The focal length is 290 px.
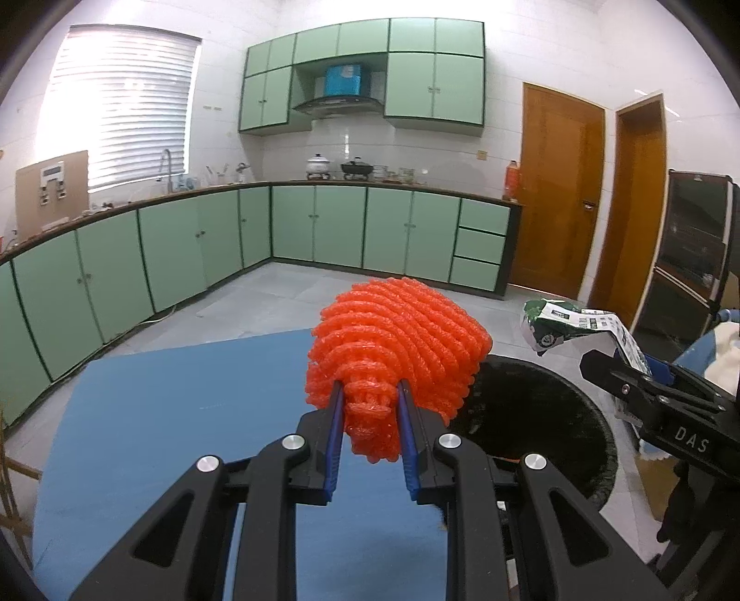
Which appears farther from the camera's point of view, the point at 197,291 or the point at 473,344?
the point at 197,291

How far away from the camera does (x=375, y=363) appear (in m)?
0.104

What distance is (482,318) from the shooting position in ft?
5.716

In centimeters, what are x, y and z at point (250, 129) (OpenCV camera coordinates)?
(-115.1, -177.7, 211.2)

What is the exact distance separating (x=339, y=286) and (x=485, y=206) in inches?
47.50

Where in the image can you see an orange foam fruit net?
(398, 342)

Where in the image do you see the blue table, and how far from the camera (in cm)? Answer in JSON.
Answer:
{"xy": [176, 416], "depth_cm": 31.6}

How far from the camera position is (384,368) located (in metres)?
0.104

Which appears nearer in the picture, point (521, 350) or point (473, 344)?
point (473, 344)

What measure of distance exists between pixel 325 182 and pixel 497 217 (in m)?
1.345

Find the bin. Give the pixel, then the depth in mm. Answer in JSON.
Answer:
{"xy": [532, 407], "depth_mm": 448}

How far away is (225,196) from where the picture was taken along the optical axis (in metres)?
1.746

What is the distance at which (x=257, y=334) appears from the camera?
1431mm

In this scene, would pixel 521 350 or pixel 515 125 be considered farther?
pixel 515 125

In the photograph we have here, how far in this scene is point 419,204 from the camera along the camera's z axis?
1.922m

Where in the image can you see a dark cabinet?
(693, 259)

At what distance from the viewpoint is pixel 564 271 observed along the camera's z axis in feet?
7.153

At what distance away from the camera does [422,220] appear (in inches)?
77.47

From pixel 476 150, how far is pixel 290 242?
1838 millimetres

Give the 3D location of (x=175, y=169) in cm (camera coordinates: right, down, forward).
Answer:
(-156.3, -116.3, 164.9)

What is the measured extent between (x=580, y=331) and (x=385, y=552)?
0.257 meters
